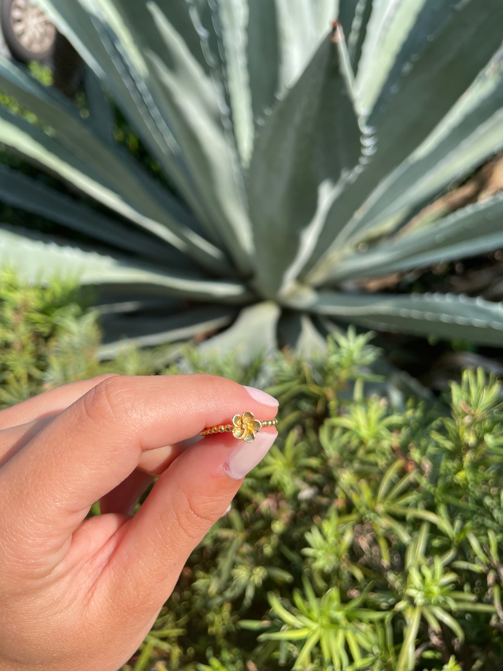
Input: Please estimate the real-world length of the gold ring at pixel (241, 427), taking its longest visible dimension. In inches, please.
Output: about 0.7 in
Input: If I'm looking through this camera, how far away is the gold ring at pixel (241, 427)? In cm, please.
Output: about 15.3 cm
